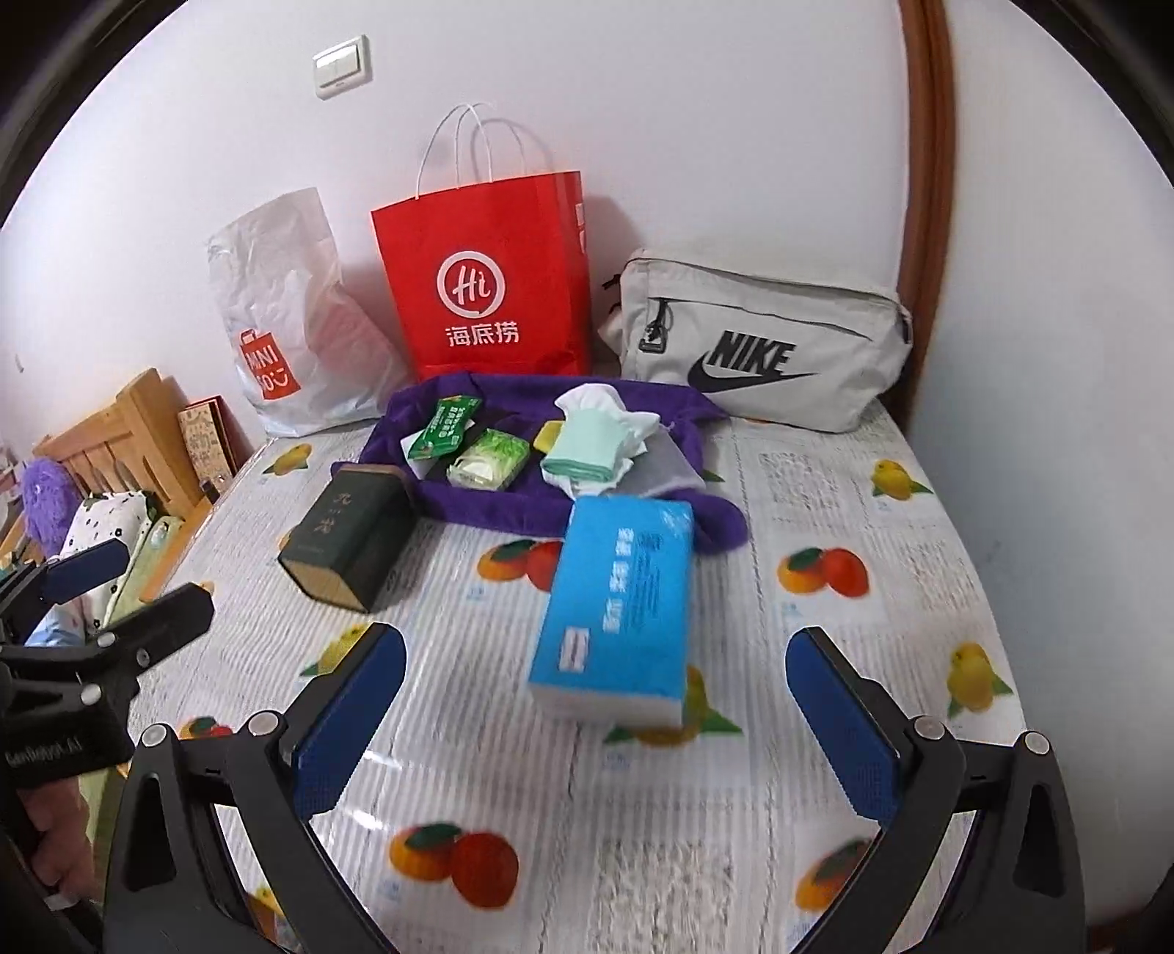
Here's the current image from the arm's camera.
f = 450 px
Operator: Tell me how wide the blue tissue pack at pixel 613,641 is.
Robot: 3.4 in.
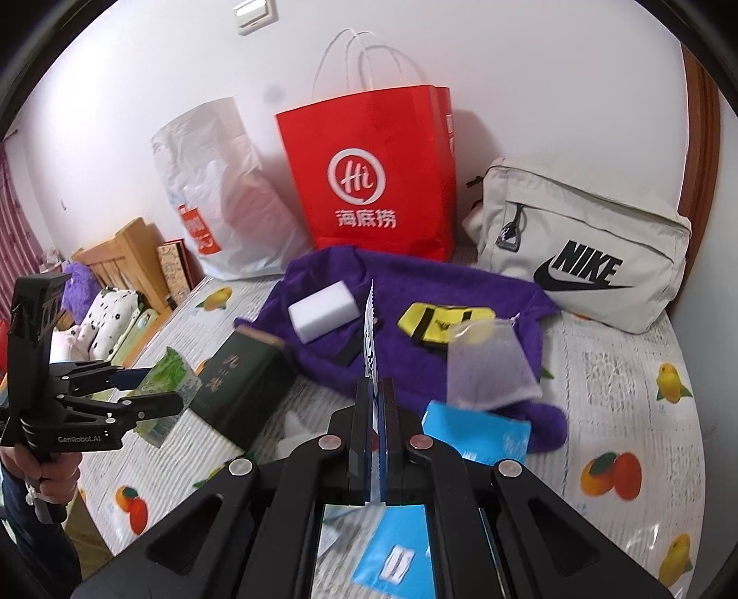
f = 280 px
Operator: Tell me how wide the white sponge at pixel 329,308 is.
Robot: 2.2 in.
